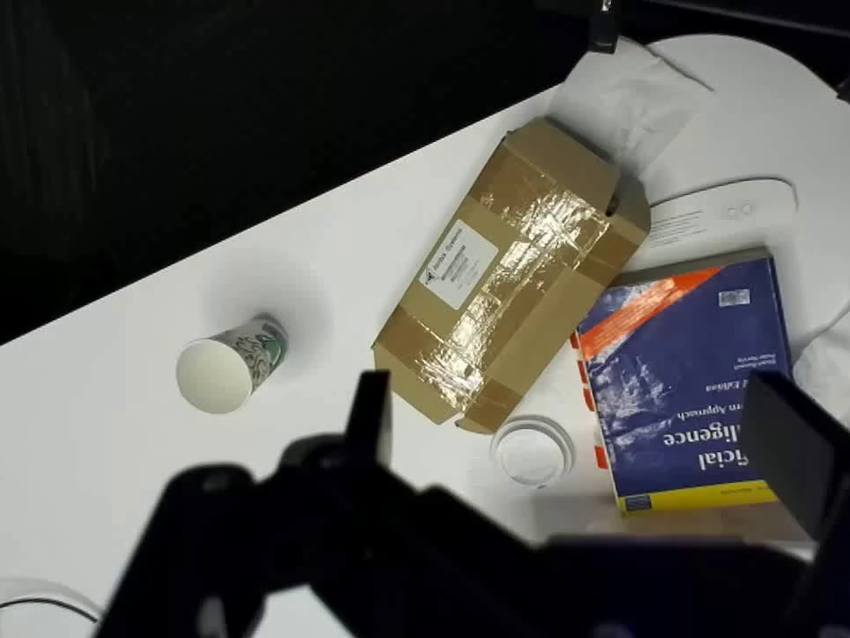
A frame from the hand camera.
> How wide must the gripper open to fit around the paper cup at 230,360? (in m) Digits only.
0.072
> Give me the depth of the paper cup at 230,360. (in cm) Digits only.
66.0
